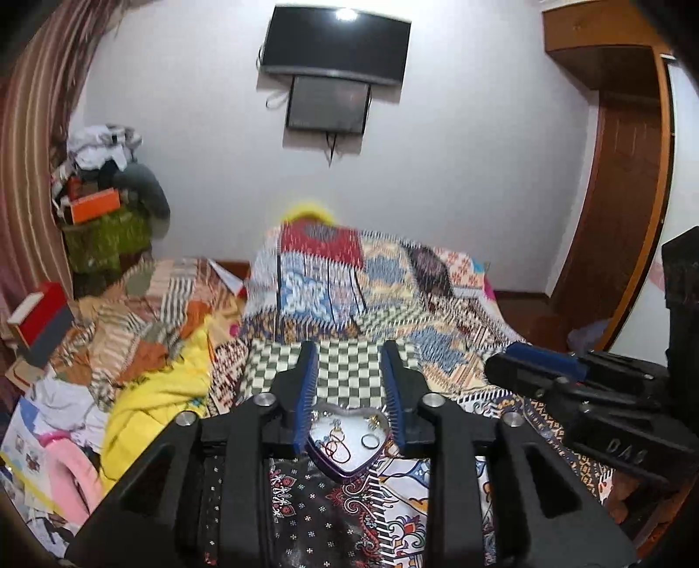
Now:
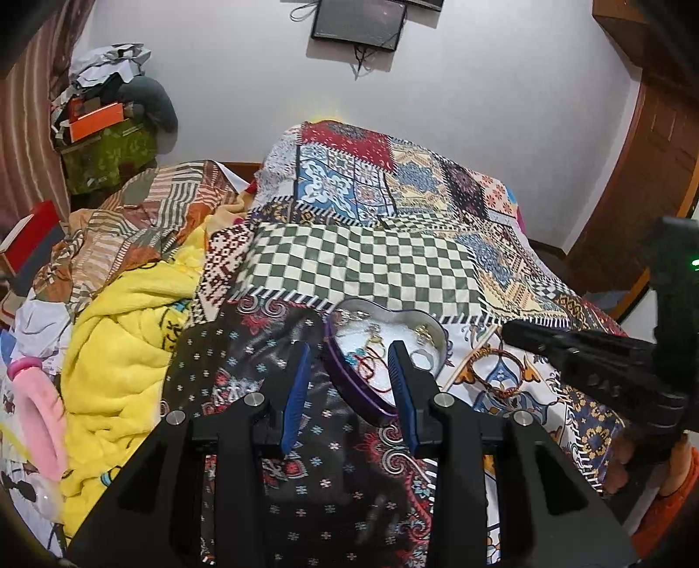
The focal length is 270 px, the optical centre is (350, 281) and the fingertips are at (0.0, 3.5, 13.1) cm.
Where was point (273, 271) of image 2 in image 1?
[265, 383]
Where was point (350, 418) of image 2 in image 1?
[322, 479]
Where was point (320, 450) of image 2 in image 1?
[304, 498]
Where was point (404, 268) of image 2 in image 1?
[361, 373]
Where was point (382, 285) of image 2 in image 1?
[345, 388]
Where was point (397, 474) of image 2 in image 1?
[354, 513]
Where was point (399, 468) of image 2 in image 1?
[355, 509]
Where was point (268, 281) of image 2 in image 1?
[262, 391]
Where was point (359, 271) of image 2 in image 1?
[327, 378]
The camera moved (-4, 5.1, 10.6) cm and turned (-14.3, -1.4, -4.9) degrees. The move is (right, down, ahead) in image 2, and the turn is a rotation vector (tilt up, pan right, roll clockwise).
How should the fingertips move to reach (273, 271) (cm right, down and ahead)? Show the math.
Match in image 1: (265, 383)
Lens distortion: too large to triangulate
Estimated depth ≈ 24.7 cm
Right of the camera ≈ -7.3 cm
Down from the camera ≈ -1.0 cm
From the fingertips = (right, down, depth) - fingertips = (-7.3, -1.0, 24.7) - (0.0, 3.5, 13.1) = (-7.3, -4.5, 11.6) cm
Is that point where the fingertips would close? no
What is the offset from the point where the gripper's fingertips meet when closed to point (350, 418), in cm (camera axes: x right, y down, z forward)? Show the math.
Match in image 1: (322, 479)
Lens distortion: too large to triangulate
Estimated depth ≈ 17.8 cm
Right of the camera ≈ 0.0 cm
Down from the camera ≈ 9.9 cm
From the fingertips = (right, down, depth) - fingertips = (0.0, 9.9, 17.8) - (0.0, 3.5, 13.1) = (0.0, 6.4, 4.7) cm
Is that point where the fingertips would close? no
